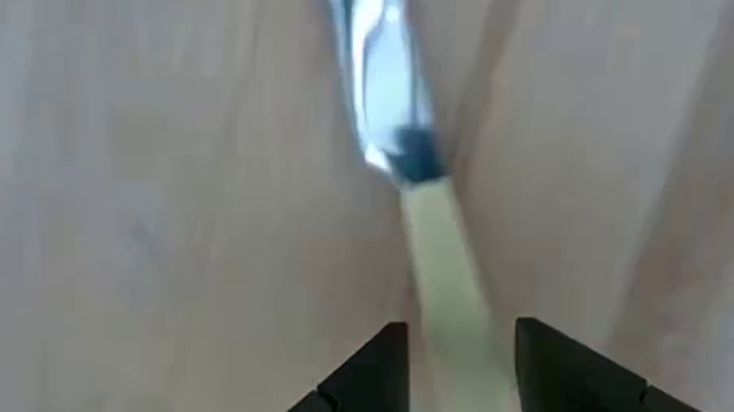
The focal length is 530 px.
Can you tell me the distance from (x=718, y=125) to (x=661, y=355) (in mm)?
55

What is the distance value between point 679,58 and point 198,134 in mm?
109

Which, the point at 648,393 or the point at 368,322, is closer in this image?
the point at 648,393

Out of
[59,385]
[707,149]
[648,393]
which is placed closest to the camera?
[648,393]

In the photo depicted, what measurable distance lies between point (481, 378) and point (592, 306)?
31 mm

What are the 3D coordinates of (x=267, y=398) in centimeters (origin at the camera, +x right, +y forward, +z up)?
(-2.5, 13.0, -4.8)

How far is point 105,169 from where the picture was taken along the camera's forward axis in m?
0.129

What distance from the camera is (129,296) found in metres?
0.131

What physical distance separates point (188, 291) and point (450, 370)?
65 millimetres

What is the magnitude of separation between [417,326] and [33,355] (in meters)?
0.096

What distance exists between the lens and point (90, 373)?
134 mm

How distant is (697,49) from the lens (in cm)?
11.3

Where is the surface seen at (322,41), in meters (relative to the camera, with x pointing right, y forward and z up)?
(-0.009, 0.121, 0.036)

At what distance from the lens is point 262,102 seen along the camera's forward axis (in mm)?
124

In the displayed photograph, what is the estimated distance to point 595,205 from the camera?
4.66 inches

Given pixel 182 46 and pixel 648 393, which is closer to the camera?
pixel 648 393

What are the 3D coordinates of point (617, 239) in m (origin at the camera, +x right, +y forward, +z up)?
(0.058, 0.119, -0.008)

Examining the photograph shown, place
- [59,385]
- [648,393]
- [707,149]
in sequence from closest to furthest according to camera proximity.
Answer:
1. [648,393]
2. [707,149]
3. [59,385]

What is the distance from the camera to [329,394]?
0.072 meters

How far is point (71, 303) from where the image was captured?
0.436ft

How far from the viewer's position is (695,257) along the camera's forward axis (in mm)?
117

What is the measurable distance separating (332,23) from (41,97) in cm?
6.9

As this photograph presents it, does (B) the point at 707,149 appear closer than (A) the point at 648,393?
No
